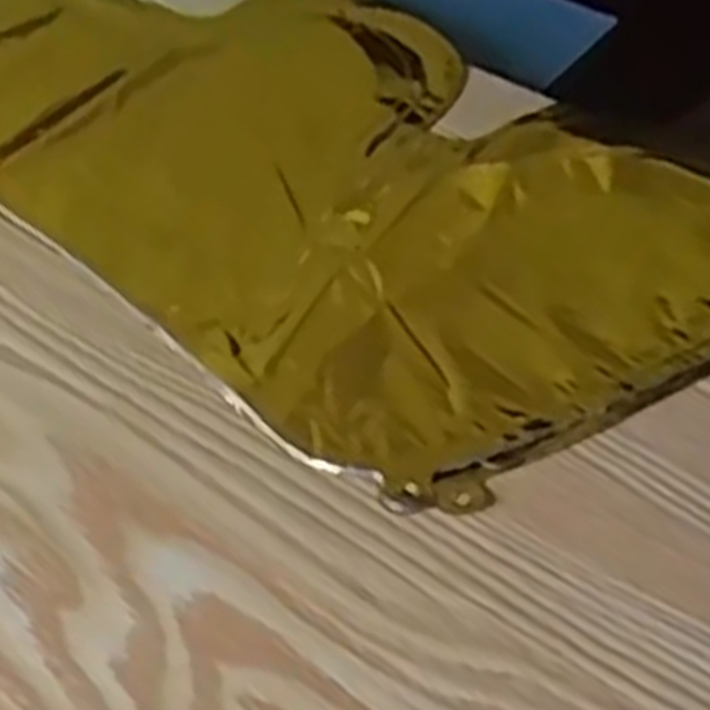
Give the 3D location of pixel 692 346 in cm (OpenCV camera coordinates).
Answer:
(11.8, -0.3, 47.3)

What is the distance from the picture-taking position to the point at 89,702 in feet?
1.194

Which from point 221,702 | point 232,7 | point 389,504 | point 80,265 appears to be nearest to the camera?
point 221,702

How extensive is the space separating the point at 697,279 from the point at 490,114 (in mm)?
134

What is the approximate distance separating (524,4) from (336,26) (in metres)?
0.122

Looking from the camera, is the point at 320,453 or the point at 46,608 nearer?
the point at 46,608

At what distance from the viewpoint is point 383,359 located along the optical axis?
45.4 cm

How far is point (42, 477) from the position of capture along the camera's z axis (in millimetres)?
419

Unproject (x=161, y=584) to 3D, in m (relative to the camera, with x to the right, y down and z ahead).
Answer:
(-0.060, 0.071, 0.393)

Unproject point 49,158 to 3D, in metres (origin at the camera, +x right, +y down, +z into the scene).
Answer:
(-0.129, -0.084, 0.531)

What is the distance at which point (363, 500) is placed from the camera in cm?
41.8

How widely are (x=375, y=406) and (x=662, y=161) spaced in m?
0.183

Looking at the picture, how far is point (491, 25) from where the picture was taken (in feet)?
2.273

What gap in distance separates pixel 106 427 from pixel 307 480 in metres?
0.073

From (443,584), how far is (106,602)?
0.104 metres

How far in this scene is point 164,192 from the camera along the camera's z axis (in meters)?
0.518

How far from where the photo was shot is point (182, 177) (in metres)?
0.524

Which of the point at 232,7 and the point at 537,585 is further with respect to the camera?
the point at 232,7

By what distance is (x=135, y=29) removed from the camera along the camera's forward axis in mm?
592

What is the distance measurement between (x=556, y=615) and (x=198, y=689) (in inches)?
4.31

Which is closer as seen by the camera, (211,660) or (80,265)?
(211,660)

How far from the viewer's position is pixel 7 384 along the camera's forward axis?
1.468 feet

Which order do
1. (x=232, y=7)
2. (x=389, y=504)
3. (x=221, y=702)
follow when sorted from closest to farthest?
(x=221, y=702) → (x=389, y=504) → (x=232, y=7)
